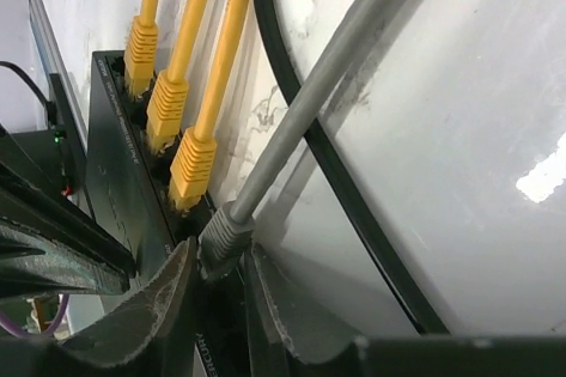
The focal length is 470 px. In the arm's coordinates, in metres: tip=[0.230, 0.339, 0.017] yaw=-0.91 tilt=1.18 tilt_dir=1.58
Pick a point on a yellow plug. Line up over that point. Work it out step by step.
Yellow plug: pixel (194, 160)
Where the gripper would land: (221, 252)
Offset right in the picture ~ -0.013 m
Offset up in the picture ~ 0.027 m
Picture right, in the arm's axes = (cos(yaw), sin(yaw)) = (cos(-0.91), sin(-0.91)) = (0.614, -0.790)
Picture up, in the arm's axes = (-sin(yaw), cos(yaw)) = (0.790, 0.614)
Move = offset right * picture right + offset up * picture up = -0.013 * (0.614, -0.790) + 0.027 * (0.790, 0.614) = (0.013, 0.027) m
Goal = tip + move = (0.230, 0.339) + (0.013, 0.027) = (0.243, 0.366) m
Length of the move = sqrt(0.013**2 + 0.027**2) = 0.030 m
Lined up before moving (within 0.02 m)? 0.030 >= 0.02, so no
